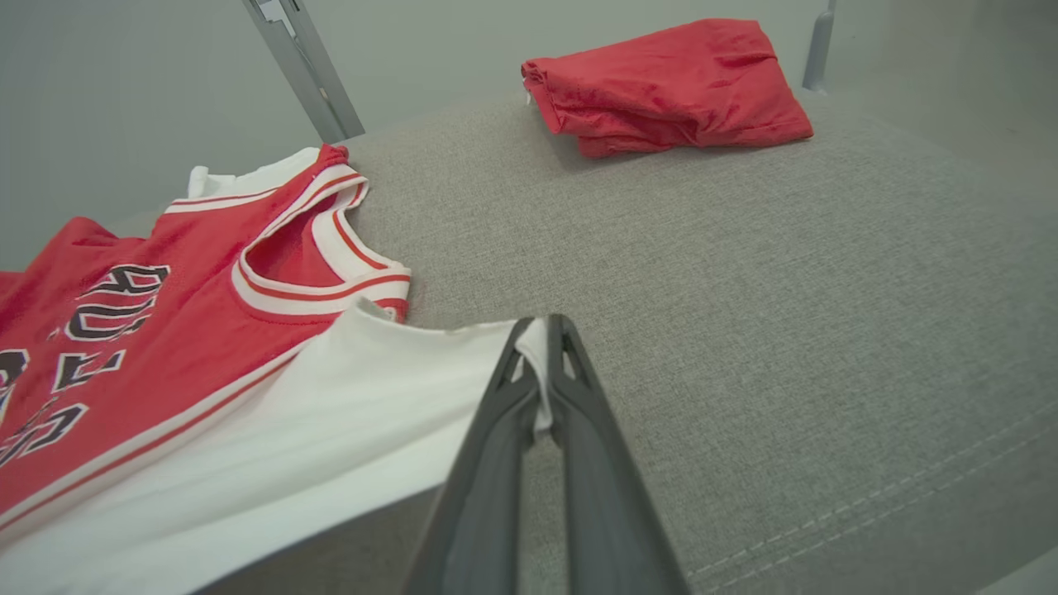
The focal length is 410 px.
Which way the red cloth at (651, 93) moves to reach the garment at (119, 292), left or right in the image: left.
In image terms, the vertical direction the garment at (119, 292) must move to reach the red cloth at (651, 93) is up.
